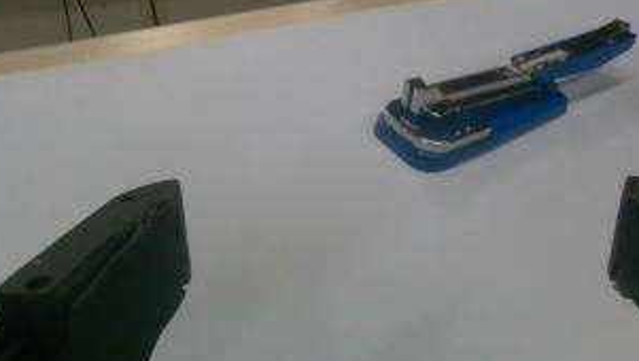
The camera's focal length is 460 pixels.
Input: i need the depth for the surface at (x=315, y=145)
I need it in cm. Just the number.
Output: 27.3
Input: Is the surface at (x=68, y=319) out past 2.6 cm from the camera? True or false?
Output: True
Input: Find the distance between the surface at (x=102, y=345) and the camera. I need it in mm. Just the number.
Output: 68
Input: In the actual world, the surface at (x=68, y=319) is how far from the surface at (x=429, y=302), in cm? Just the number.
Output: 15.2
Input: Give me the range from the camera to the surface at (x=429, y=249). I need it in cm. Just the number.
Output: 21.0
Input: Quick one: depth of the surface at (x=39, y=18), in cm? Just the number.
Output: 123.0
